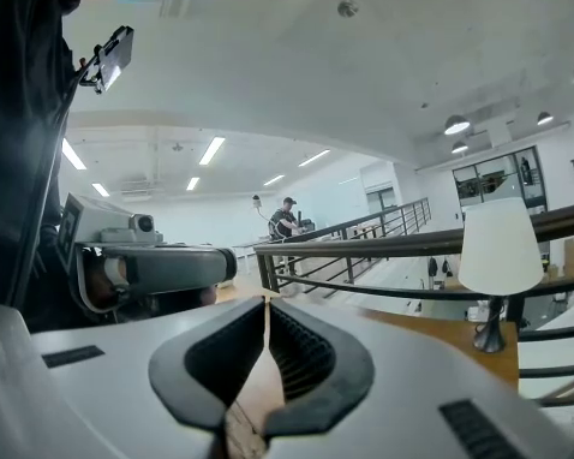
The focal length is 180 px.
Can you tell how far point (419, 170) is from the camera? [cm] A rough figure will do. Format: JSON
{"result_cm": 584}
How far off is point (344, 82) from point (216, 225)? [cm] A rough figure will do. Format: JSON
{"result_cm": 576}
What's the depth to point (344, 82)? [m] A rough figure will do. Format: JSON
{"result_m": 2.42}
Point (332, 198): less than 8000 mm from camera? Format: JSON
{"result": true}
